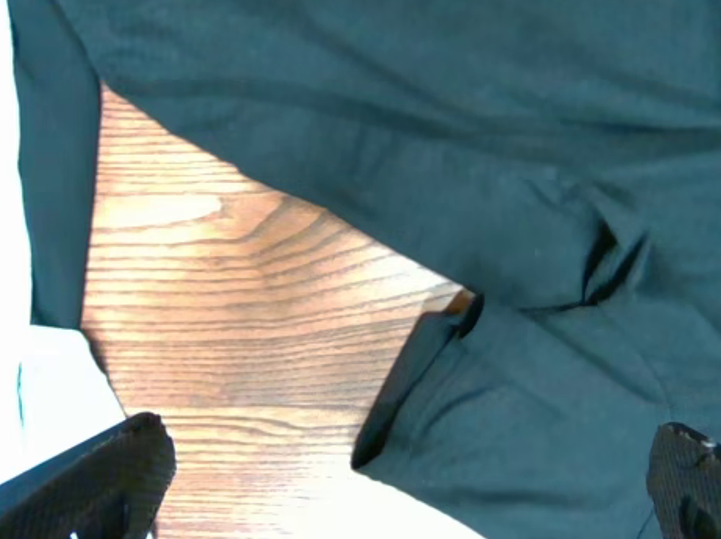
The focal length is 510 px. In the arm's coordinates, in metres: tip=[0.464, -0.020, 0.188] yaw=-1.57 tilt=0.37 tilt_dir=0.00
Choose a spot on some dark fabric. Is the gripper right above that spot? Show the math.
Dark fabric: at (53, 74)
Spot straight below the gripper: (409, 294)
Gap right in the picture ≈ -0.184 m
Gap up in the picture ≈ 0.115 m
Picture right, in the arm's axes = (cos(yaw), sin(yaw)) = (cos(-1.57), sin(-1.57)) = (0.001, -1.000)
Picture up, in the arm's axes = (-sin(yaw), cos(yaw)) = (1.000, 0.001)
Move = gap right × picture right + gap up × picture up = -0.184 × (0.001, -1.000) + 0.115 × (1.000, 0.001) = (0.115, 0.184) m
New position = tip + move = (0.464, -0.020) + (0.115, 0.184) = (0.579, 0.164) m
Length of the move = √(0.115² + 0.184²) = 0.217 m
Lined up (within 0.02 m)? 0.217 ≥ 0.02, so no
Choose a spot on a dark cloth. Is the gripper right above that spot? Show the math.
Dark cloth: at (616, 144)
Spot straight below the gripper: (409, 294)
Gap right in the picture ≈ 0.113 m
Gap up in the picture ≈ 0.085 m
Picture right, in the arm's axes = (cos(yaw), sin(yaw)) = (cos(-1.57), sin(-1.57)) = (0.001, -1.000)
Picture up, in the arm's axes = (-sin(yaw), cos(yaw)) = (1.000, 0.001)
Move = gap right × picture right + gap up × picture up = 0.113 × (0.001, -1.000) + 0.085 × (1.000, 0.001) = (0.085, -0.113) m
New position = tip + move = (0.464, -0.020) + (0.085, -0.113) = (0.549, -0.133) m
Length of the move = √(0.085² + (-0.113)²) = 0.141 m
Lined up (within 0.02 m)? 0.141 ≥ 0.02, so no
